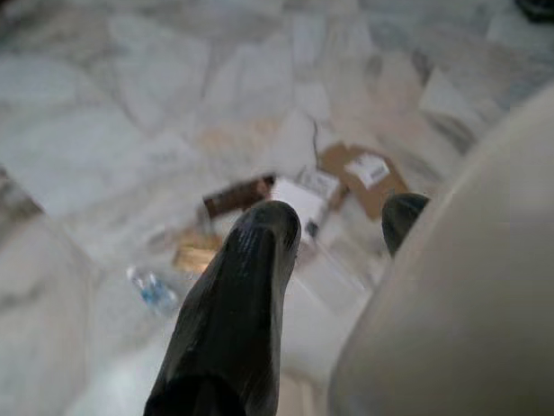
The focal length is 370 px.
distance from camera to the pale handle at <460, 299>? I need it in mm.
74 mm.

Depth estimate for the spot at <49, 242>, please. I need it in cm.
89.2 cm.

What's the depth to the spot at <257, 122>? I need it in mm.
1124 mm.

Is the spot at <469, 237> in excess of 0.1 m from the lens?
No.

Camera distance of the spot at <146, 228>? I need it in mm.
908 mm.

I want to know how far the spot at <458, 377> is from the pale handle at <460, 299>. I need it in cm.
1.5 cm.

